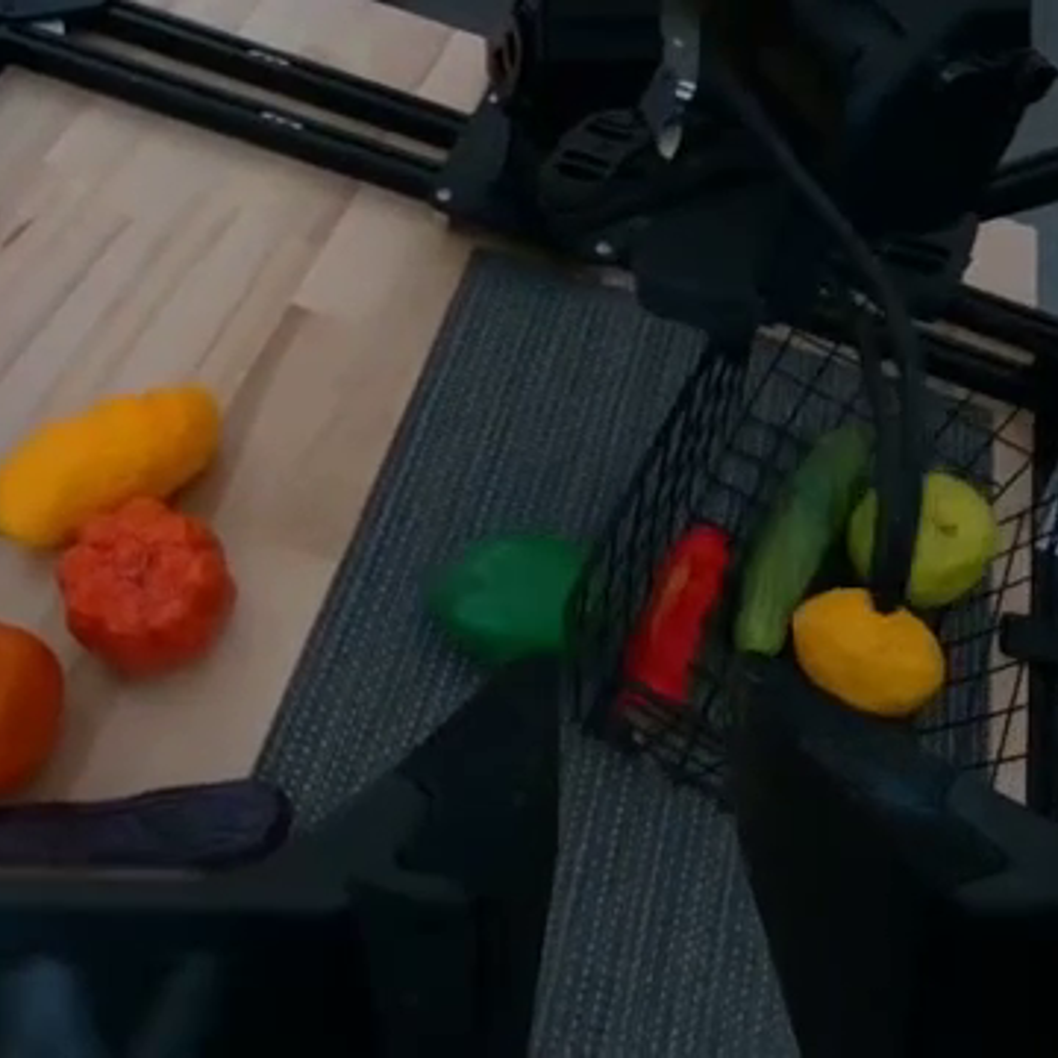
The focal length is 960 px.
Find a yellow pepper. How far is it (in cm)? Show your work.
Position in the image: (119, 454)
Endpoints: (82, 412), (121, 501)
Size in the image = √((121 − 82)² + (501 − 412)²) = 97 px
Physical size ≈ 4.8 cm
Depth = focal length × physical size ÷ size in the image = 960 × 4.8 ÷ 97 = 47.5 cm
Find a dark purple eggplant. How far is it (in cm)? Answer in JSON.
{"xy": [216, 824], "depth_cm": 39.0}
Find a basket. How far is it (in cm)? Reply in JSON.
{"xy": [771, 395], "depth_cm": 60.1}
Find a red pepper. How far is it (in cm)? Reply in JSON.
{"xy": [665, 642], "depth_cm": 47.3}
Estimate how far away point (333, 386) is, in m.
0.547
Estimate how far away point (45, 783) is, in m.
0.416
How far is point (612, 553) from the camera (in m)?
0.504
